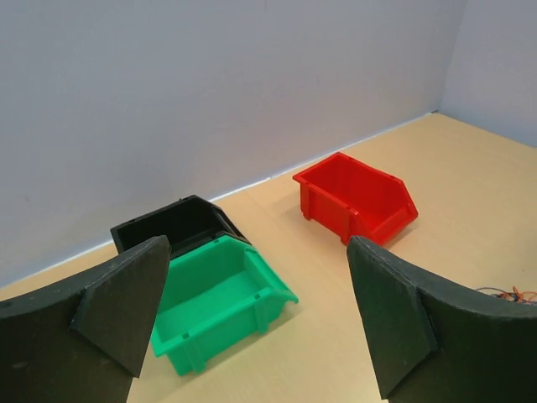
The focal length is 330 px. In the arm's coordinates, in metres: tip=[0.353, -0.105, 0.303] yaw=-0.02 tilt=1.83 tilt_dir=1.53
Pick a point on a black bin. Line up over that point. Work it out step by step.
Black bin: at (190, 222)
Going straight down, the gripper lands: below the image
Gap right in the image: about -0.154 m
Gap up in the image: about 0.325 m
Image right, in the arm's axes = (cos(yaw), sin(yaw)) = (cos(-0.02), sin(-0.02)) = (1.000, -0.020)
Image up, in the arm's axes = (-sin(yaw), cos(yaw)) = (0.020, 1.000)
Move = gap right * image right + gap up * image up = -0.154 * (1.000, -0.020) + 0.325 * (0.020, 1.000) = (-0.147, 0.328) m
Goal = tip + move = (0.353, -0.105) + (-0.147, 0.328) = (0.206, 0.223) m
Distance to move = sqrt((-0.147)^2 + 0.328^2) = 0.359 m
Lined up before the move (within 0.02 m)? 0.359 >= 0.02, so no
